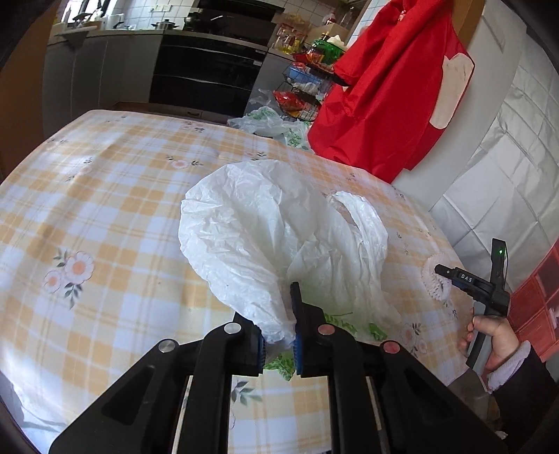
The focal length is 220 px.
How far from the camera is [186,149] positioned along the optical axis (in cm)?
35.0

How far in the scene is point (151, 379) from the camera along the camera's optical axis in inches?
1.81

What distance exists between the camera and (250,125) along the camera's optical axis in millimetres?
1044

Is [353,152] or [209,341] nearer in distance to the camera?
[209,341]

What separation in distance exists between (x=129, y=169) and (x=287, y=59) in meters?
1.692

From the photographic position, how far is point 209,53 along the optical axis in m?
1.204

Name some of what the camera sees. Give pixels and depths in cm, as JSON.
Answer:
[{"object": "yellow checked tablecloth", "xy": [105, 210], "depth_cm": 20.2}, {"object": "white plastic bag", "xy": [266, 224], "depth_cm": 12.5}, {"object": "roll", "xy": [433, 283], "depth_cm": 33.5}, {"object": "red cloth", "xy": [384, 98], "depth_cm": 42.6}]

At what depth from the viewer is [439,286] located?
0.326 metres

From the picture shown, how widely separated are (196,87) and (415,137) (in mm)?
1716

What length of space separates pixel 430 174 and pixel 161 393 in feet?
2.875

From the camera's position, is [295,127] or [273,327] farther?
[295,127]

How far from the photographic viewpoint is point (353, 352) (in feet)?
0.204

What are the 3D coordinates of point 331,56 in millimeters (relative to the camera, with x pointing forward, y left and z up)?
(927, -318, 1038)

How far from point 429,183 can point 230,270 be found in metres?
0.847

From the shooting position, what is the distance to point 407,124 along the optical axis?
463 millimetres

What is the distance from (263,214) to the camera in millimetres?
128

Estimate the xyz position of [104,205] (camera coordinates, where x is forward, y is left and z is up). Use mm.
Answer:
(205, 220, 34)

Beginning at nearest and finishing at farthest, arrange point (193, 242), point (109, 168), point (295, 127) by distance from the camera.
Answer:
point (193, 242), point (109, 168), point (295, 127)
